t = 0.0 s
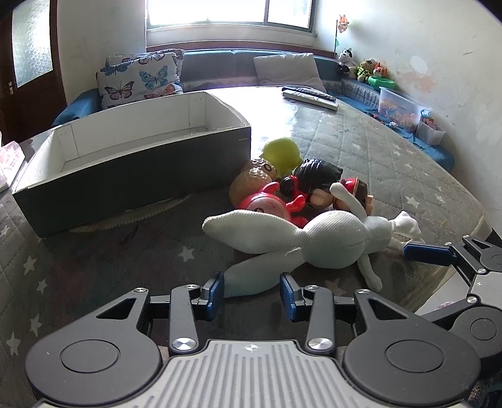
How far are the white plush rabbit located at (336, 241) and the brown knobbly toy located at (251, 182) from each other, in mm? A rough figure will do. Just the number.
94
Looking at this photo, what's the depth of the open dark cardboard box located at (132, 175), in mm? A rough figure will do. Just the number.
205
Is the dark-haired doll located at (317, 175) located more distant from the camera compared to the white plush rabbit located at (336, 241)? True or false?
true
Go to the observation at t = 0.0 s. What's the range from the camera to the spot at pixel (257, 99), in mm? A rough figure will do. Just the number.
550
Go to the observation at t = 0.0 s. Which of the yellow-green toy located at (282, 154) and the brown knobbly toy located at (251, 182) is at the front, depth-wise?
brown knobbly toy
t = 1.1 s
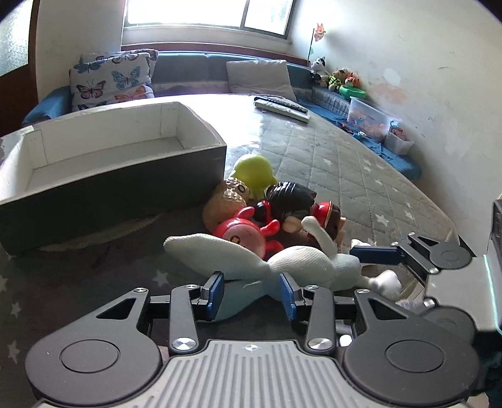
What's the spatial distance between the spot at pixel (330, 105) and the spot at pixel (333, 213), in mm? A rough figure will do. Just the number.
2161
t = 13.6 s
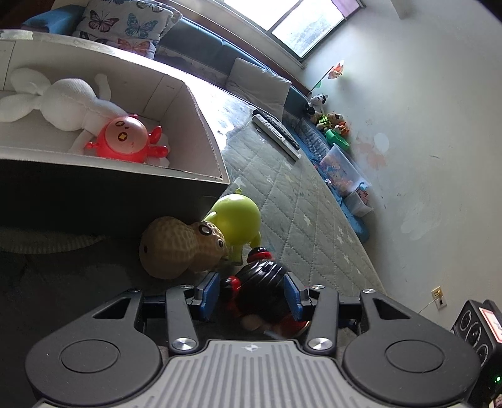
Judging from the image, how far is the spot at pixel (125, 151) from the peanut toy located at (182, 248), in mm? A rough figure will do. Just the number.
89
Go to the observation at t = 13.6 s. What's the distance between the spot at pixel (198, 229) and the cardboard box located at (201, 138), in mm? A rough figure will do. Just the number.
88
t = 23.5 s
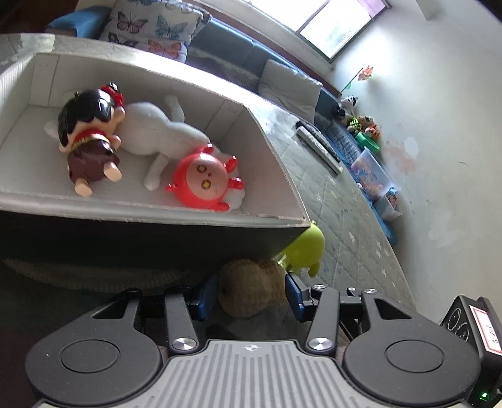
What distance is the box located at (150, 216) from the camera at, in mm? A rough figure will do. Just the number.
105
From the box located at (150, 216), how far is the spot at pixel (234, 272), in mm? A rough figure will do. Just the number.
70
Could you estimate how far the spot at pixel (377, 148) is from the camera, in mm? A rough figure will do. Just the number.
1883
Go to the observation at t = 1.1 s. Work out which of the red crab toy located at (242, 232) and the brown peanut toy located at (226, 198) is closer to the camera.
red crab toy
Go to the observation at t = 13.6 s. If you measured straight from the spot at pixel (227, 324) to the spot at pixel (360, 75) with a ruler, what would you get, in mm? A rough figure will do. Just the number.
2700
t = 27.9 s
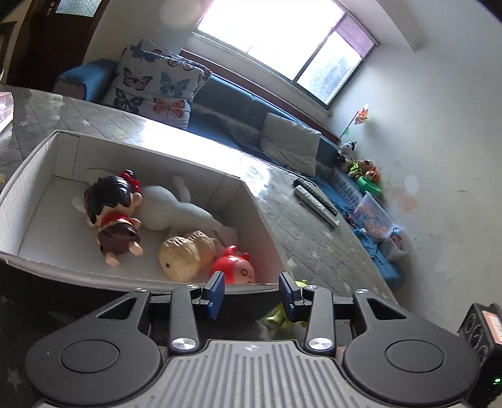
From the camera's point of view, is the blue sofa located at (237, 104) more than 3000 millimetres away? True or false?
false
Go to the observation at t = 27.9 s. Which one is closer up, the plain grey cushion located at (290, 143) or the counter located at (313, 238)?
counter
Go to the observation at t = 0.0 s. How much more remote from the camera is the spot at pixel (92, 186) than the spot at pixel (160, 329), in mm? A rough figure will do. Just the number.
42
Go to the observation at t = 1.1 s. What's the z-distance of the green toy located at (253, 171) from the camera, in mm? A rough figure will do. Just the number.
271
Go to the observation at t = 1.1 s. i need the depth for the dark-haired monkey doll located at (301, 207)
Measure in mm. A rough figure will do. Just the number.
226
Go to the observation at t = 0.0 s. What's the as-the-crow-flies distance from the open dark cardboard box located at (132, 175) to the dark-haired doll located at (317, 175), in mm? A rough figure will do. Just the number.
182
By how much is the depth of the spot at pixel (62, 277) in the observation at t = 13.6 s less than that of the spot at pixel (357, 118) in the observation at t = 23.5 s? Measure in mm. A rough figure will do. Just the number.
1954
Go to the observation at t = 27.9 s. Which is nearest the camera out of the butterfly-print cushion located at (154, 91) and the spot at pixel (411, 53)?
butterfly-print cushion located at (154, 91)
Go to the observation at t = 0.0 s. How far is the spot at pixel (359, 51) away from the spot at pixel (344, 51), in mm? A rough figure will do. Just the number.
181
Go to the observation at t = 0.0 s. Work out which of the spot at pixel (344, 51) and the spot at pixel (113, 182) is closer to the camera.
spot at pixel (113, 182)
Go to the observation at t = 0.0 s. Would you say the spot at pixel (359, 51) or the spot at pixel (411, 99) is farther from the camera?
spot at pixel (359, 51)
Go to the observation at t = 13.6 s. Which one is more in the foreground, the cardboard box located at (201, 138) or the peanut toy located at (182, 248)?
peanut toy
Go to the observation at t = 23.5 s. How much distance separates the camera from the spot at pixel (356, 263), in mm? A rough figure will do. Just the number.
358
